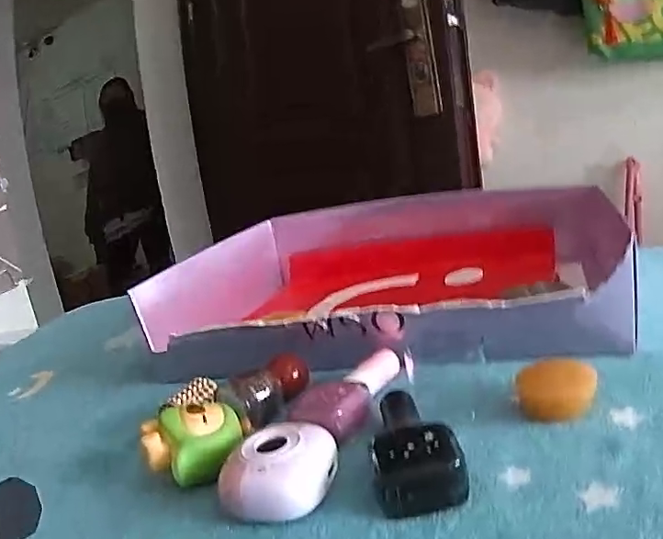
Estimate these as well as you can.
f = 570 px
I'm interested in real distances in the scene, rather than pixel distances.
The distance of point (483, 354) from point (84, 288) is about 4.5 m.
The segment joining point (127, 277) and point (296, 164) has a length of 2.0 m.
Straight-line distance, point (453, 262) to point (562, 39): 1.0 m.
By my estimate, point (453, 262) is 0.5 m from the camera.
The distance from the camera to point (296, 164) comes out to 1.3 m.
